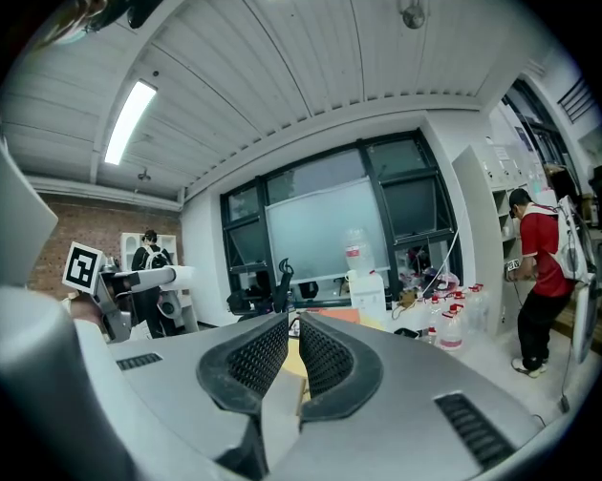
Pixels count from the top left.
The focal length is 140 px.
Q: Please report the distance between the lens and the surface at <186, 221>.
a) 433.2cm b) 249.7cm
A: b
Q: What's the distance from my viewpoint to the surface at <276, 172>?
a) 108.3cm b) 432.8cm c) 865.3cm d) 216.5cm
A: d
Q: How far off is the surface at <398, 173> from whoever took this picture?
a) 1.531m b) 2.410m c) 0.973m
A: a
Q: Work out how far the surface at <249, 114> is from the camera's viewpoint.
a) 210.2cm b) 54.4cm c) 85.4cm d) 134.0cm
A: d
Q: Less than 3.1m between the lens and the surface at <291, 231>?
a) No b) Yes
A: b
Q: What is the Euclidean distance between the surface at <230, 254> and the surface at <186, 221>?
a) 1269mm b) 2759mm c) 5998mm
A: a
